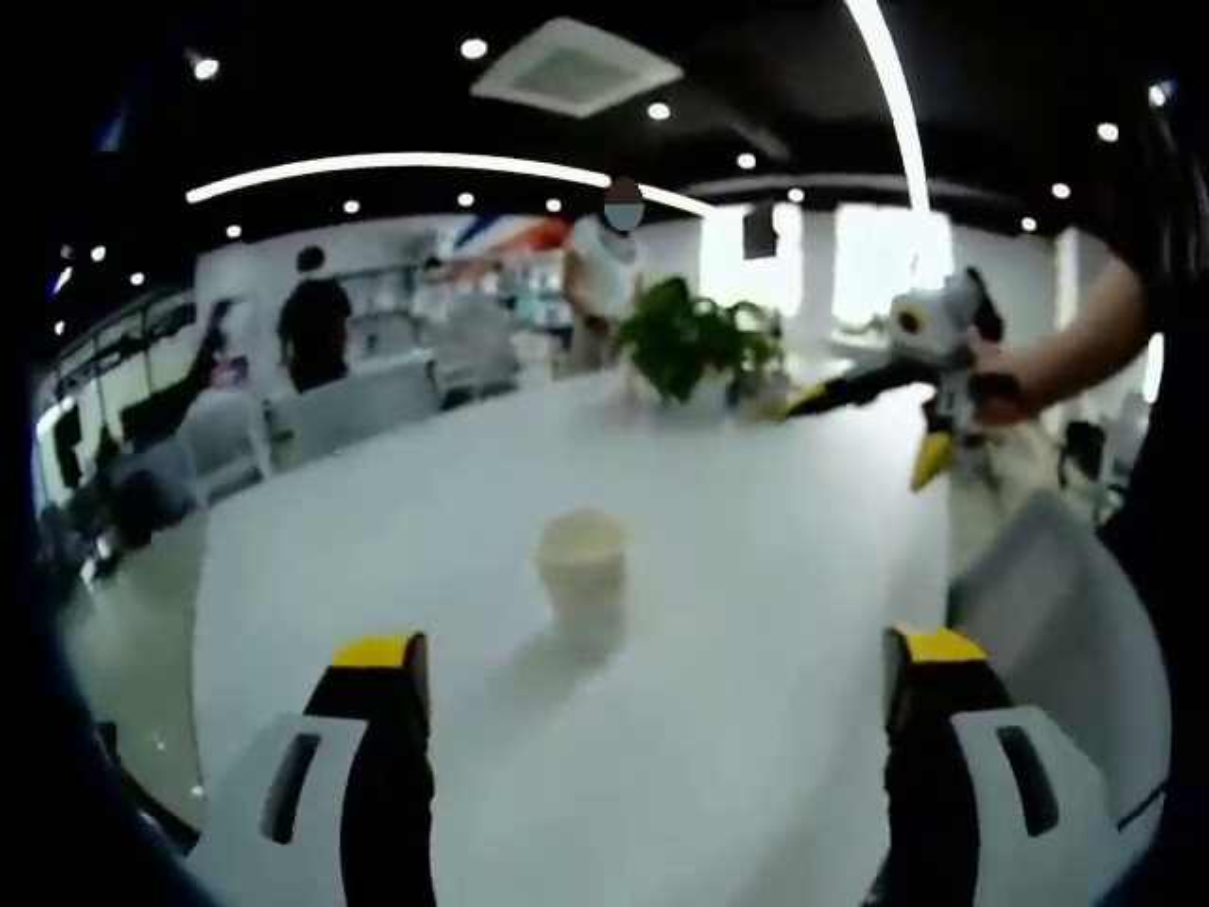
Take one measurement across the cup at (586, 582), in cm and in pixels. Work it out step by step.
Actual size ≈ 6.1 cm
Endpoints: (543, 582), (624, 582)
Size in pixels = 624 - 543 = 81 px
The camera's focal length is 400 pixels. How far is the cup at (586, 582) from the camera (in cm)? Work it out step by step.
Depth = focal length * actual size / size in pixels = 400 * 6.1 / 81 = 30.1 cm
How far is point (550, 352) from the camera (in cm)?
303.6
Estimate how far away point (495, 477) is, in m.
0.663
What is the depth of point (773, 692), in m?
0.277
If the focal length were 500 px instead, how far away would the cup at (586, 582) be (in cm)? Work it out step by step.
Depth = focal length * actual size / size in pixels = 500 * 6.1 / 81 = 37.7 cm
